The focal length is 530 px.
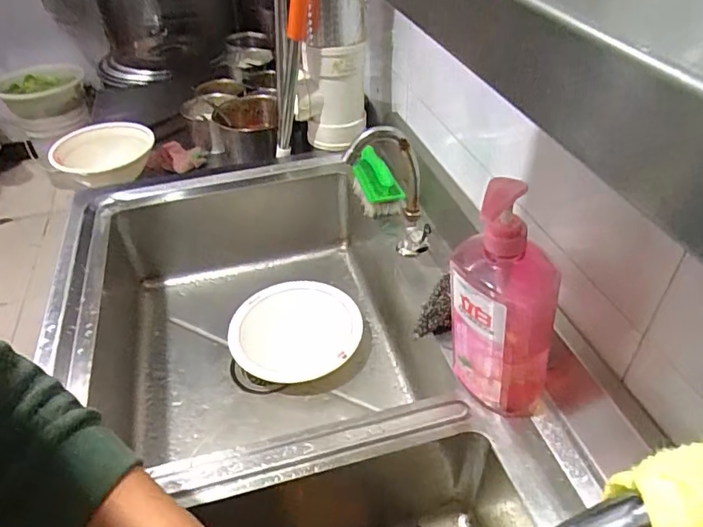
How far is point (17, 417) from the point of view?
1.146 feet

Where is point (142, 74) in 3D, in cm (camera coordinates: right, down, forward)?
(-66.9, -60.5, 168.0)

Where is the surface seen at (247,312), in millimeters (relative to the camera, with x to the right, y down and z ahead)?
(-175, 83, 885)

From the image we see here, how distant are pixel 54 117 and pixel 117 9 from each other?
57.1 cm

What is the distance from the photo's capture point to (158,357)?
0.859 m

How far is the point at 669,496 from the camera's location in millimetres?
134

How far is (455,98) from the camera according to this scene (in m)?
1.000

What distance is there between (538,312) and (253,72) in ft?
3.417

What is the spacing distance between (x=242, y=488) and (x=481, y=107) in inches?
30.03

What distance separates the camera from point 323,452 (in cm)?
52.9

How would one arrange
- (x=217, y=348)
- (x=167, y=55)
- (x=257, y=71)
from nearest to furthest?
(x=217, y=348)
(x=257, y=71)
(x=167, y=55)

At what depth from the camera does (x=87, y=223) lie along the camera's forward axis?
0.852 metres

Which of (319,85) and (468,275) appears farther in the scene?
(319,85)

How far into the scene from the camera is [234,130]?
103.5cm

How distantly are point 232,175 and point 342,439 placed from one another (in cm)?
55.4

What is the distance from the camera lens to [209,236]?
1.099m

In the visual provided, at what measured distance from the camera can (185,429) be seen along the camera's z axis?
2.488 feet

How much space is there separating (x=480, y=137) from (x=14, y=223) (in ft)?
7.126

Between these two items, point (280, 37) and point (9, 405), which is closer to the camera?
point (9, 405)

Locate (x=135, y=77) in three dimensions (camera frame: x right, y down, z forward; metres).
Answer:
(-0.695, -0.599, 1.688)

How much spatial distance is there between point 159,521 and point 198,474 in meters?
0.175

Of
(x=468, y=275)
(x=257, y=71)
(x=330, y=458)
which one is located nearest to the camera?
(x=468, y=275)

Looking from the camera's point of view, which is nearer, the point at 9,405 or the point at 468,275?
the point at 9,405
